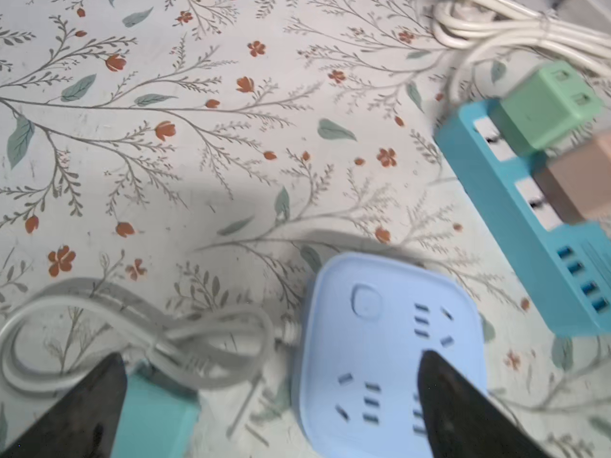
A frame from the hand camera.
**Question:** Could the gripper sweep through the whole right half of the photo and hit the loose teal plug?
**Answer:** no

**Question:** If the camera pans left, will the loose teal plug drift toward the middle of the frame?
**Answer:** yes

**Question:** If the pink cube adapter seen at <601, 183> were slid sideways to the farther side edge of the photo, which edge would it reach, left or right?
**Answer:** left

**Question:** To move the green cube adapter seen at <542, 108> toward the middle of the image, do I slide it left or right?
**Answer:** left

